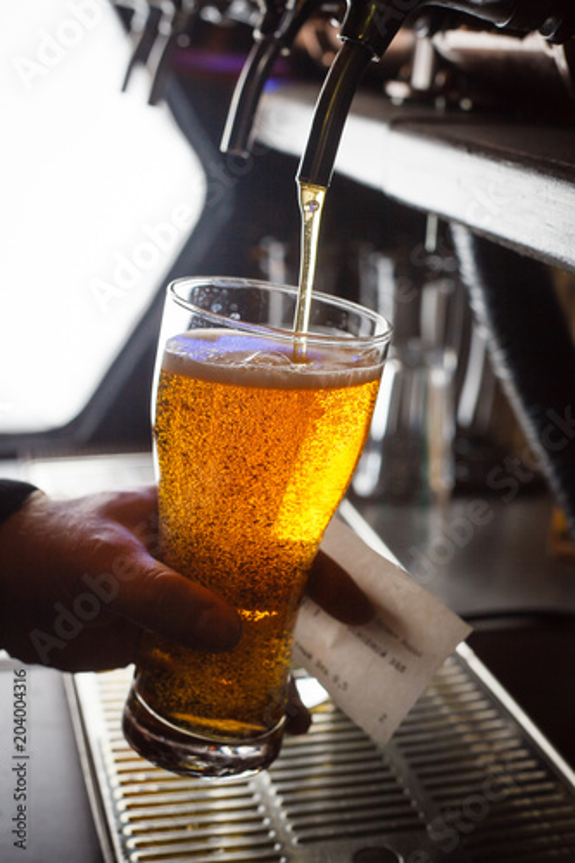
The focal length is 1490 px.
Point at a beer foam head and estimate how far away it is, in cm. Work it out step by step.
Pixel: (268, 361)
Opposite edges: (164, 352), (380, 370)
Size in the image = √((380 − 164)² + (370 − 352)²) = 217 px
Actual size ≈ 7.7 cm
Depth = focal length × actual size ÷ size in the image = 1490 × 7.7 ÷ 217 = 52.9 cm
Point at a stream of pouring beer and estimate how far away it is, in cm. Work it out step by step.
Pixel: (308, 258)
Opposite edges: (301, 359), (311, 183)
Size in the image = √((311 − 301)² + (359 − 183)²) = 176 px
Actual size ≈ 6.0 cm
Depth = focal length × actual size ÷ size in the image = 1490 × 6.0 ÷ 176 = 50.8 cm
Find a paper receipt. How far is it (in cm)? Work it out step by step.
Pixel: (379, 644)
Opposite edges: (346, 525), (389, 737)
Size in the image = √((389 − 346)² + (737 − 525)²) = 216 px
Actual size ≈ 8.9 cm
Depth = focal length × actual size ÷ size in the image = 1490 × 8.9 ÷ 216 = 61.4 cm
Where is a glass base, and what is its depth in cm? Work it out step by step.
Pixel: (195, 746)
Opposite edges: (123, 730), (273, 760)
Size in the image = √((273 − 123)² + (760 − 730)²) = 153 px
Actual size ≈ 6.0 cm
Depth = focal length × actual size ÷ size in the image = 1490 × 6.0 ÷ 153 = 58.4 cm
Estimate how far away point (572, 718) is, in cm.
76.2
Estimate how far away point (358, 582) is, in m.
0.625
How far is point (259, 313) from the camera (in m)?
0.591
